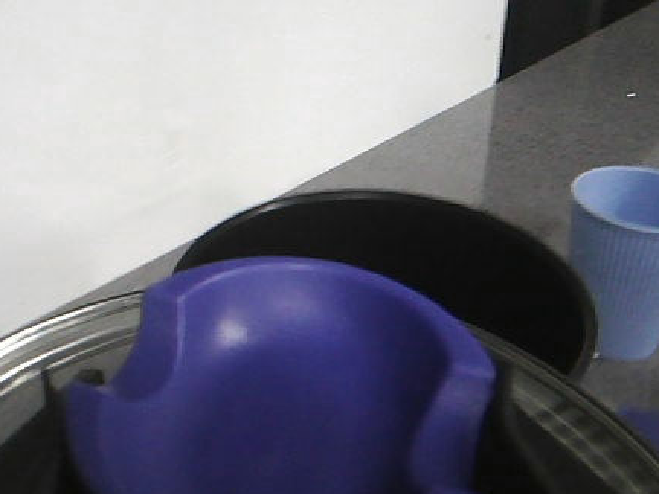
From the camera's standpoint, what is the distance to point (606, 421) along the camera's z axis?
143 millimetres

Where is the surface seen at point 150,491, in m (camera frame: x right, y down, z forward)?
(-0.021, 0.028, 0.088)

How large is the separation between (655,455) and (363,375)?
59mm

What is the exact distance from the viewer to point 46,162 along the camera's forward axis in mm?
460

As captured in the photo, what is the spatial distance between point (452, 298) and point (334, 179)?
0.982 feet

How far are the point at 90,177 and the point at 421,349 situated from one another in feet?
1.380

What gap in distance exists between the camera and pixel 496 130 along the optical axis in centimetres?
76.5

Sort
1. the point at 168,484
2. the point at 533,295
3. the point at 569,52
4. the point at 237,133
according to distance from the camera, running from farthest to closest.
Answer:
the point at 569,52, the point at 237,133, the point at 533,295, the point at 168,484

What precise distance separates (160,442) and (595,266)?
39.7 centimetres

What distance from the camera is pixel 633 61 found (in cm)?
91.9

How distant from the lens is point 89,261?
0.519 m

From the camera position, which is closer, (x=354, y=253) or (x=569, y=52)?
(x=354, y=253)

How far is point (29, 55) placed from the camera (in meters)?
0.424

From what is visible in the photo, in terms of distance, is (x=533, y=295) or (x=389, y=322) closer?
(x=389, y=322)

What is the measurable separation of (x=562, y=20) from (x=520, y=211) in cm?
93.6

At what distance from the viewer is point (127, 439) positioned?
9.4 centimetres

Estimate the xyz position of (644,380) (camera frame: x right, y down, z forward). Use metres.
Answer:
(0.195, 0.082, 0.488)

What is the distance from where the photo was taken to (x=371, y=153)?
0.723 metres

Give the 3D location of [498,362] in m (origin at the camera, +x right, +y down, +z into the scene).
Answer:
(0.024, 0.016, 0.109)

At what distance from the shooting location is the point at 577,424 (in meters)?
0.104

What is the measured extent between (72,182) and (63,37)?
0.094 meters

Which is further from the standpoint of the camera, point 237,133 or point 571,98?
point 571,98

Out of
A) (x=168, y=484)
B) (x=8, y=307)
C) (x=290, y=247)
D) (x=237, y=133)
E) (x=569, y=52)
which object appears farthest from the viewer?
(x=569, y=52)
